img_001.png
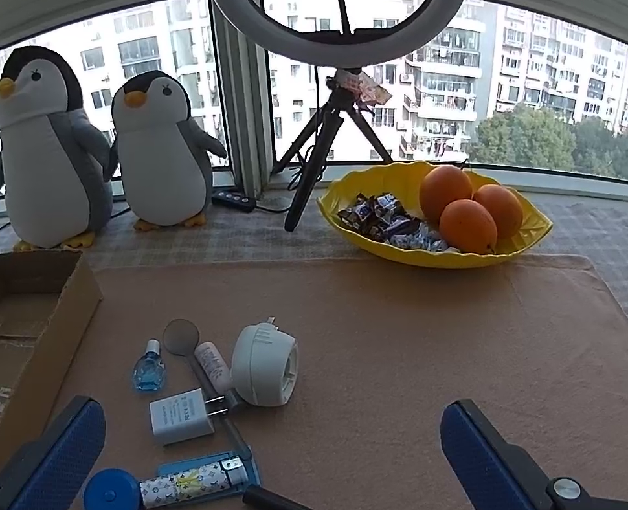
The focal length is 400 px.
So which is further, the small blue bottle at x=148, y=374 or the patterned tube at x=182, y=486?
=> The small blue bottle.
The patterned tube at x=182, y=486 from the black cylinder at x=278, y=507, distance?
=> 71 millimetres.
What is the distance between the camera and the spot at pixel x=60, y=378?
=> 314 millimetres.
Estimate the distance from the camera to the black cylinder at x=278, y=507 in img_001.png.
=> 236 millimetres.
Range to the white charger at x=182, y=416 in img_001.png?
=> 281 millimetres.
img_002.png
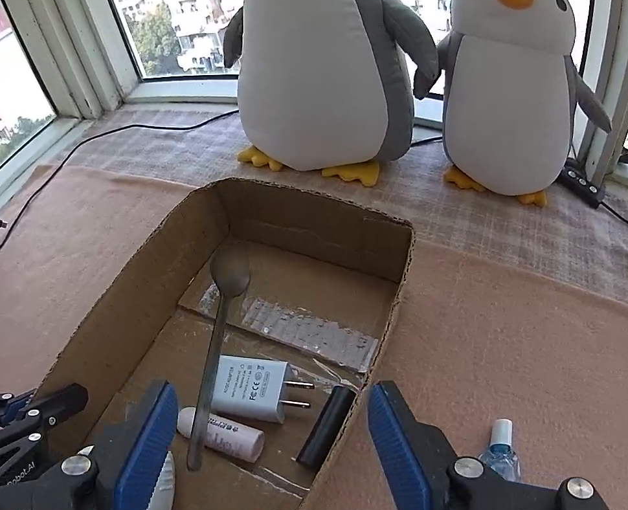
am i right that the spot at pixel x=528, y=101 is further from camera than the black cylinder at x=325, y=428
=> Yes.
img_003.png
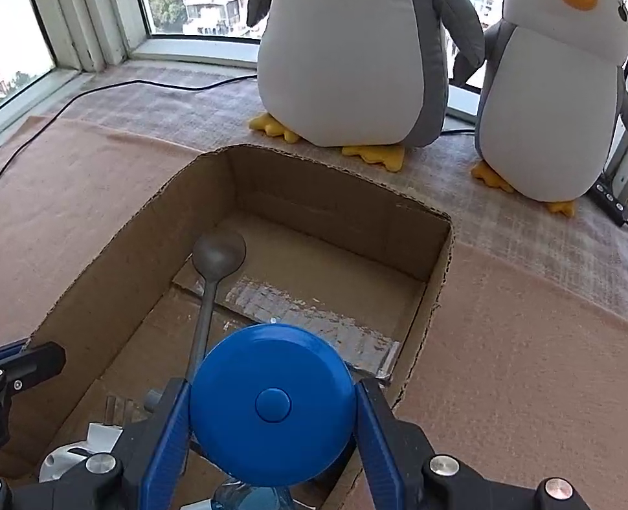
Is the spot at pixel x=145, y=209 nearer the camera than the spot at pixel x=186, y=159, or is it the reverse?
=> The spot at pixel x=145, y=209.
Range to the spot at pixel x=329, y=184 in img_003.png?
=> 247 millimetres.
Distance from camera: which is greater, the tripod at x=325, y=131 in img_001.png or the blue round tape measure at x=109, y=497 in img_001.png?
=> The tripod.
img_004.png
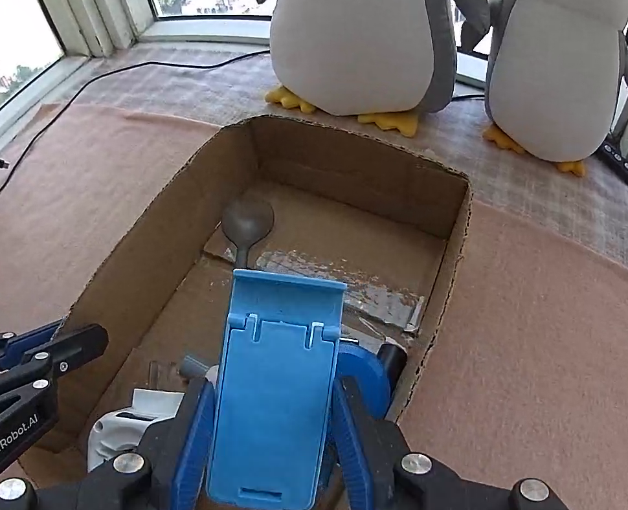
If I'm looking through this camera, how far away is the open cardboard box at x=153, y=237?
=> 228 millimetres.
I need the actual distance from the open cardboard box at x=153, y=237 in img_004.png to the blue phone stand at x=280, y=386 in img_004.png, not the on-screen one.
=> 156 millimetres.
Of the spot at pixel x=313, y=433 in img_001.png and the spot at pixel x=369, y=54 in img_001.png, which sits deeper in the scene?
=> The spot at pixel x=369, y=54 in img_001.png.
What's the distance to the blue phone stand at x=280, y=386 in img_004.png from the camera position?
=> 109 millimetres.
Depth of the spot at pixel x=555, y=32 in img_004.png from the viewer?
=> 229 millimetres.
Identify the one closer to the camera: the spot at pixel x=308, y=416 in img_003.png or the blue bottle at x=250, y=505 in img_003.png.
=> The spot at pixel x=308, y=416 in img_003.png.
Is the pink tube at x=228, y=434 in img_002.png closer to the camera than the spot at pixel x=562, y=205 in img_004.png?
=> Yes.
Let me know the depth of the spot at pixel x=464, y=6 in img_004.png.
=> 265 millimetres.
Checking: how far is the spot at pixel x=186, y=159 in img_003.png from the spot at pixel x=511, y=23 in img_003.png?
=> 305 millimetres.
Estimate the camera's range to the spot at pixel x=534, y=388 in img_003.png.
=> 216 millimetres.
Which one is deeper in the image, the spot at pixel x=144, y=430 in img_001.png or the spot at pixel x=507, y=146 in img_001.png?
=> The spot at pixel x=507, y=146 in img_001.png.
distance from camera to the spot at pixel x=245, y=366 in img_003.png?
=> 108 millimetres.
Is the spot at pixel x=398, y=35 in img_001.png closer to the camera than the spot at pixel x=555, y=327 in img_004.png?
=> No.
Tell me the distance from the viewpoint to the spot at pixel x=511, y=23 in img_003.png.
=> 242 millimetres.
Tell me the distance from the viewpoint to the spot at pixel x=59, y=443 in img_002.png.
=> 203 millimetres.
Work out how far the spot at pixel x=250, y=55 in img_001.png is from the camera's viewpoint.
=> 474 millimetres.
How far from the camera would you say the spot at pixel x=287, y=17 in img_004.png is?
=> 310 millimetres.
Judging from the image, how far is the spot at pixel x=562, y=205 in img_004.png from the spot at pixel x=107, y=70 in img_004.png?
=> 587 millimetres.
